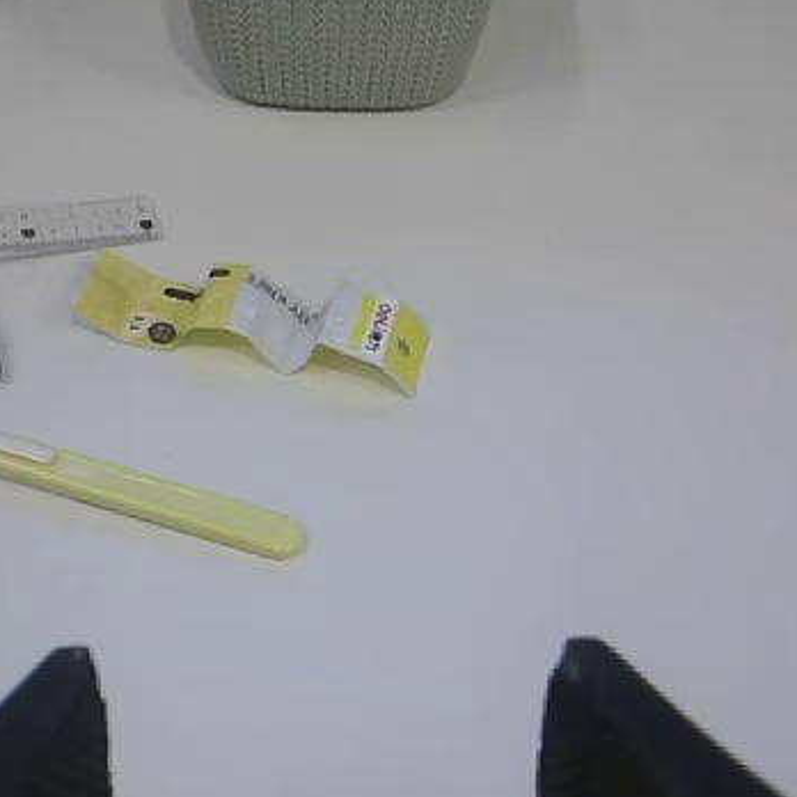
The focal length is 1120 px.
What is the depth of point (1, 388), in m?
0.43
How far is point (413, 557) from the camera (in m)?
0.39
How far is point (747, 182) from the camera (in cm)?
52.3
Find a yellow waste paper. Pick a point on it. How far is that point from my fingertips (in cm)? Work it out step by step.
Where the fingertips would meet: pixel (318, 675), depth ≈ 12.1 cm
Yellow waste paper: pixel (133, 305), depth ≈ 45.7 cm
Ahead = object depth − fingertip depth = 45.7 − 12.1 = 33.6 cm
Right of the fingertips ≈ -7.8 cm
Down from the fingertips ≈ -8.0 cm
Total distance = √(ahead² + right² + down²) = √(33.6² + (-7.8)² + (-8.0)²) = 35.4 cm
